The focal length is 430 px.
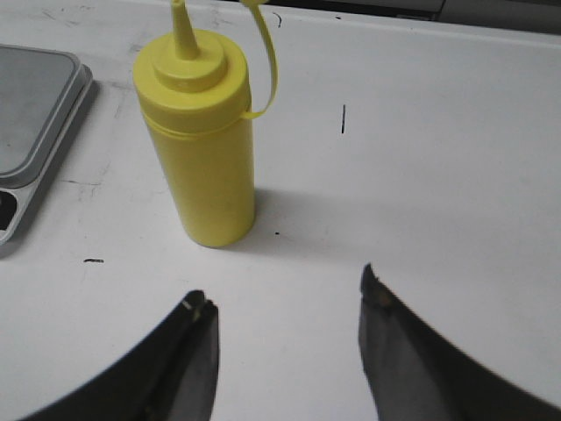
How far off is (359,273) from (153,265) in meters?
0.17

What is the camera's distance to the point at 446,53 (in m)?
0.49

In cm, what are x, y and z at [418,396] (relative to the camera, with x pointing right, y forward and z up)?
(2.3, 7.1, -3.2)

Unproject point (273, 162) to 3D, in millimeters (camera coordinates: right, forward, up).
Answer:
(-4, 404, 35)

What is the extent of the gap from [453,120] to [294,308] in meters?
0.25

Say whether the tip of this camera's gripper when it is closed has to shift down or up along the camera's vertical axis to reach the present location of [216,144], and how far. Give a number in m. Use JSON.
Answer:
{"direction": "up", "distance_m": 0.063}

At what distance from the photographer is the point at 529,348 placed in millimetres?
321

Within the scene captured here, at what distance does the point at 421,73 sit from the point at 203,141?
323mm

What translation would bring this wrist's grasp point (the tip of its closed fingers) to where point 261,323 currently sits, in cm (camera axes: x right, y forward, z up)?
(-1.5, 20.9, -6.0)

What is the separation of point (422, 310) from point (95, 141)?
32.4 centimetres

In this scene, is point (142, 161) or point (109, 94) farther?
point (109, 94)

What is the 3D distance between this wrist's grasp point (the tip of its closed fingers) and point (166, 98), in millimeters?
145

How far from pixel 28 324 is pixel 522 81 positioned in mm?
519

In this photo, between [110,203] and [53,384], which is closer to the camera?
[53,384]

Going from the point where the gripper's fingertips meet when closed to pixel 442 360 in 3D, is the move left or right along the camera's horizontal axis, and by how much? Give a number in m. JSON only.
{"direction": "right", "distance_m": 0.026}

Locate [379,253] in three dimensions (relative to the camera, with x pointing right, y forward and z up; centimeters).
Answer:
(8.4, 35.8, -4.4)

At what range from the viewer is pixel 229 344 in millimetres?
317

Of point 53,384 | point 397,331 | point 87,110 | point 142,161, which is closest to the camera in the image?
point 397,331

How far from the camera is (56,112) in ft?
1.23

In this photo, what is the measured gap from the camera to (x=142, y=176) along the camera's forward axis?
1.277ft

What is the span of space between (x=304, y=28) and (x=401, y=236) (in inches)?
10.86

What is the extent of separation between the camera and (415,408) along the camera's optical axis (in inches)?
2.87

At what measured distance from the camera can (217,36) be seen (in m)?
0.24

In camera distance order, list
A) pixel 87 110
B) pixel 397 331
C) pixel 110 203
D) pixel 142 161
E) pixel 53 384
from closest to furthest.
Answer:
pixel 397 331
pixel 53 384
pixel 110 203
pixel 142 161
pixel 87 110

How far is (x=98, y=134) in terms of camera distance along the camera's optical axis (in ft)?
1.35

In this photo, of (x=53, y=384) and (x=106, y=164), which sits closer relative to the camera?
(x=53, y=384)

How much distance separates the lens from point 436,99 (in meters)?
0.45
